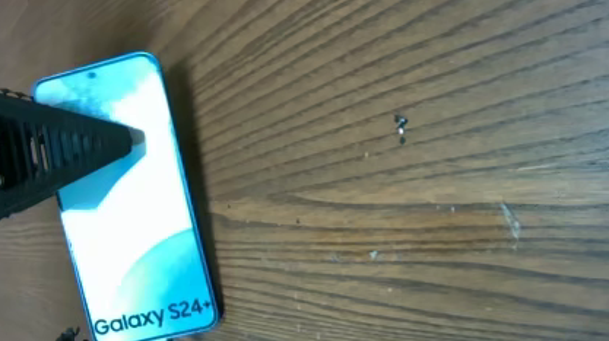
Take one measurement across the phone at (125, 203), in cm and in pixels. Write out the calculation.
Real size ~ 15.8 cm
Opposite edges: (92, 64), (158, 340)
Apparent size = sqrt((158 - 92)**2 + (340 - 64)**2) = 284 px
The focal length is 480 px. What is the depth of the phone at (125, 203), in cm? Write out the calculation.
Distance = focal length * real size / apparent size = 480 * 15.8 / 284 = 26.7 cm
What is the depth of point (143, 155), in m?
0.263
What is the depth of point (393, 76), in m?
0.188
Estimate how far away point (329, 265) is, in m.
0.215
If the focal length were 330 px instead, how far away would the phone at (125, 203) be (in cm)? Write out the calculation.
Distance = focal length * real size / apparent size = 330 * 15.8 / 284 = 18.4 cm
